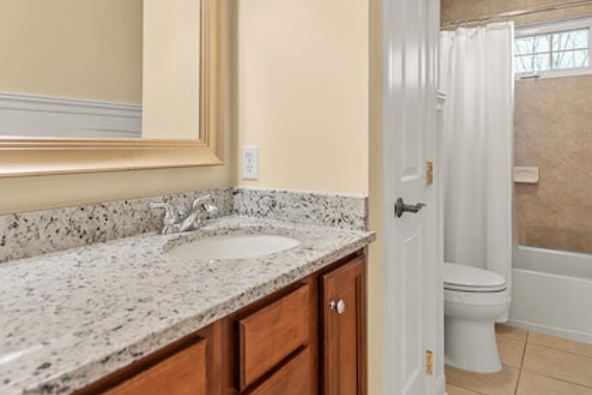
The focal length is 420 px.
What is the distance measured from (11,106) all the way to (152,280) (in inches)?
20.5

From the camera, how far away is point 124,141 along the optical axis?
44.1 inches

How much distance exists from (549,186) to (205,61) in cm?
279

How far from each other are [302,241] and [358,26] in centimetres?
64

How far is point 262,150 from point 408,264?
660mm

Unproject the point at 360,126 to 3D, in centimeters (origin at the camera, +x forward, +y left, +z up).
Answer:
(121, -19, 21)

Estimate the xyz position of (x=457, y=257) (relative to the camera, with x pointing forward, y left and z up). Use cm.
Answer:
(267, -100, -36)

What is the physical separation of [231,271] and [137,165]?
51cm

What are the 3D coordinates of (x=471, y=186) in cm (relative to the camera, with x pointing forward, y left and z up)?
(264, -109, 7)

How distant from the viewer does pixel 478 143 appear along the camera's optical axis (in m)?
2.61

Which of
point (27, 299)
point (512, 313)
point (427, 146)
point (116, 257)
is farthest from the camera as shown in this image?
point (512, 313)

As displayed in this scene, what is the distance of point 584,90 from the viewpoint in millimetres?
2914

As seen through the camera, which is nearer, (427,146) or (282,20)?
(282,20)

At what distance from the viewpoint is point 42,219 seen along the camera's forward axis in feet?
3.07

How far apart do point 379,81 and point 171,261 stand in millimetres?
793

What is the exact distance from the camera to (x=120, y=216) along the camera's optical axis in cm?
111

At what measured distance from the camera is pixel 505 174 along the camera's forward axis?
2497mm

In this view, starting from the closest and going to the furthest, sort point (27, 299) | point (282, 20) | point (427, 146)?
point (27, 299) < point (282, 20) < point (427, 146)

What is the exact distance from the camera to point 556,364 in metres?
2.25

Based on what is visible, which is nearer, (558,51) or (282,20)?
(282,20)

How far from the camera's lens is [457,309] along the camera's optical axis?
215 centimetres

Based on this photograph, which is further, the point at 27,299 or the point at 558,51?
the point at 558,51

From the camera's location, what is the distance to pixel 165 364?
0.60m
